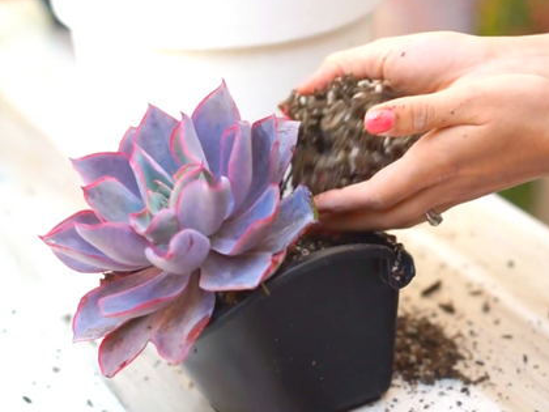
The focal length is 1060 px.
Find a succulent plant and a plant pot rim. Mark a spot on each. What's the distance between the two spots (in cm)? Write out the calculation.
Succulent plant: pixel (178, 226), depth ≈ 57.9 cm
Plant pot rim: pixel (318, 264), depth ≈ 59.8 cm
Offset across the image ≈ 7.9 cm
Depth offset = 59.8 - 57.9 = 1.9 cm
Straight-line distance = sqrt(offset across the image^2 + depth offset^2) = sqrt(7.9^2 + 1.9^2) = 8.1 cm
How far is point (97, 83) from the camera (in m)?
0.751
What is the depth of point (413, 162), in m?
0.616
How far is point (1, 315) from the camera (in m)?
0.764
